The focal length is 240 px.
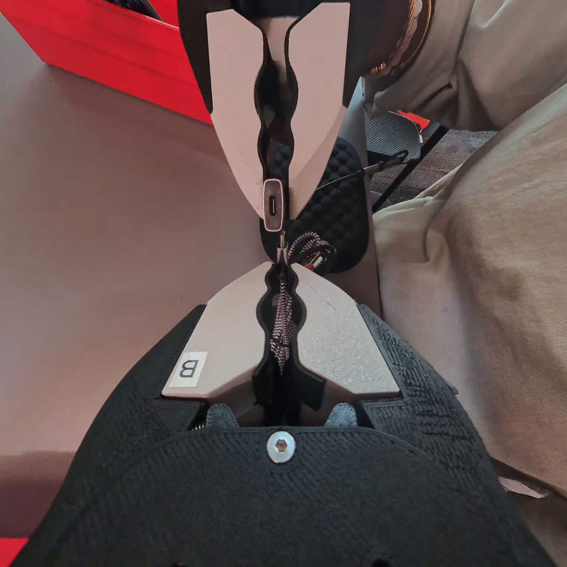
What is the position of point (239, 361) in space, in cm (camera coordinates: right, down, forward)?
(-1.3, 2.4, 7.2)

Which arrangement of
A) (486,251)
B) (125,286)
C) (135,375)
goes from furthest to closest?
(125,286)
(486,251)
(135,375)

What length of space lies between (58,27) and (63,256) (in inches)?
9.22

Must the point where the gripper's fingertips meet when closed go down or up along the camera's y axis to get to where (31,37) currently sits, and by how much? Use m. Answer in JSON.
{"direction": "up", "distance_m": 0.268}

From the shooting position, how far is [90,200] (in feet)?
0.863

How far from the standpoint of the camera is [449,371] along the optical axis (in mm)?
231

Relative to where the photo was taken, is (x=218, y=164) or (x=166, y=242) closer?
(x=166, y=242)

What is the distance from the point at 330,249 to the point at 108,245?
0.767 ft

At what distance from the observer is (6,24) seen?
0.312 meters

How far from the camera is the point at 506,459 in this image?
19.2 cm

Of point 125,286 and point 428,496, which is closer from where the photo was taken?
point 428,496

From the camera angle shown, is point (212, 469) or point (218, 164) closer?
point (212, 469)

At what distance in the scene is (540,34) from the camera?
0.678ft

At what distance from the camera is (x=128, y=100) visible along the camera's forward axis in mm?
304

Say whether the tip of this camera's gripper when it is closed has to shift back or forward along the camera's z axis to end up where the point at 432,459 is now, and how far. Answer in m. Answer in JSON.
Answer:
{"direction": "back", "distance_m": 0.093}

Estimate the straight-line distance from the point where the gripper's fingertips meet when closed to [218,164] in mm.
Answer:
219

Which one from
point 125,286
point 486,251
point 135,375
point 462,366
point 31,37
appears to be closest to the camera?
point 135,375

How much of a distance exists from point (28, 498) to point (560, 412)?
1.306 feet

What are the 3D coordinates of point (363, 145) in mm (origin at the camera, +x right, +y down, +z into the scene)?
(110, -191, 328)

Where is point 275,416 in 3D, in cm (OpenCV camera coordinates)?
(-0.7, 11.8, 21.1)

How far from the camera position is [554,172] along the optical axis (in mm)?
170

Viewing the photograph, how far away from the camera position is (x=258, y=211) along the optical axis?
12.5 cm

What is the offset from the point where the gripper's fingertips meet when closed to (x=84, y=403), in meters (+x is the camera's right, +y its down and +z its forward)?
(-0.177, 0.117, 0.069)

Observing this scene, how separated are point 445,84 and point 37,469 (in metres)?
0.539

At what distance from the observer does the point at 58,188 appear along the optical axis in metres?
0.263

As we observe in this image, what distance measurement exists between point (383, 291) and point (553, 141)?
0.171 meters

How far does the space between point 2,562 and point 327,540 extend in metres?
0.269
